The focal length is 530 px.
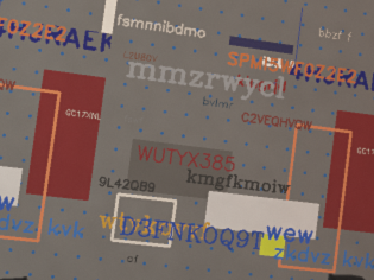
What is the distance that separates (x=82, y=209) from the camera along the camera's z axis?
44.3 cm

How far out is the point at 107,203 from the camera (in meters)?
0.45

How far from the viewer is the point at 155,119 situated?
445 mm

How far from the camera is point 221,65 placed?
448 millimetres

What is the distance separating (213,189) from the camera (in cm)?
45.5

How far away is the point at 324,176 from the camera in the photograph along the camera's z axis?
18.33 inches

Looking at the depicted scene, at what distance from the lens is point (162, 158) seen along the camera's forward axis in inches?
17.63

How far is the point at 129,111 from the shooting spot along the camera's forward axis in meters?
0.44

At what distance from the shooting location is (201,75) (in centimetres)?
44.6
